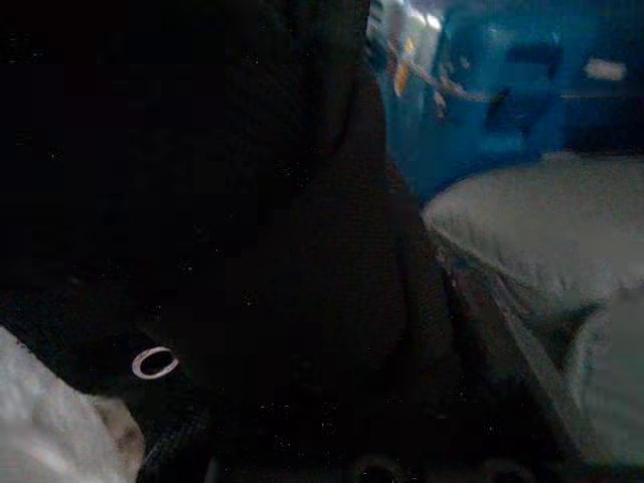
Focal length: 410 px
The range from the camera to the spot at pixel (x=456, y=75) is 42.0cm.
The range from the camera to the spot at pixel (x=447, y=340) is 6.6cm.
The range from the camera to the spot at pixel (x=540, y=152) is 45.3cm.
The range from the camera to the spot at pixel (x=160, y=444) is 6.3cm.
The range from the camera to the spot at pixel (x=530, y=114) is 42.1cm.
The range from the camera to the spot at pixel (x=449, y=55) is 42.4cm.
